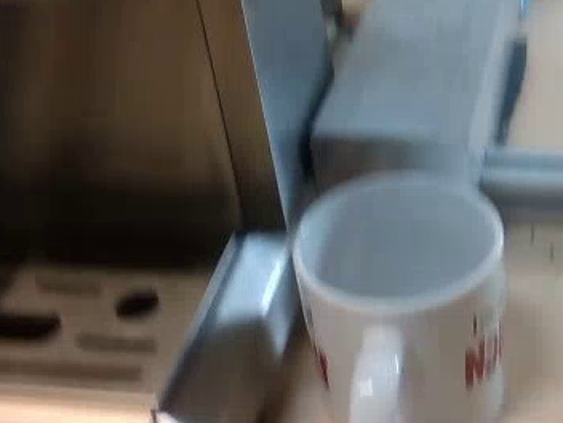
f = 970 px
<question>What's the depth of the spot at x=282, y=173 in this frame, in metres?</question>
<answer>0.437 metres</answer>
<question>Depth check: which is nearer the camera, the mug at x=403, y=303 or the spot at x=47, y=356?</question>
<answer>the mug at x=403, y=303</answer>
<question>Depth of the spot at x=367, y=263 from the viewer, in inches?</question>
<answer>16.1 inches</answer>
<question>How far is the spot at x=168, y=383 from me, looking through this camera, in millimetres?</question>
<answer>376 millimetres</answer>
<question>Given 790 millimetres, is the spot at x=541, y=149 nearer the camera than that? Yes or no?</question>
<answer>yes</answer>
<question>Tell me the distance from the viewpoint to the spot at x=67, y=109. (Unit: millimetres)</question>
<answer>444 millimetres</answer>
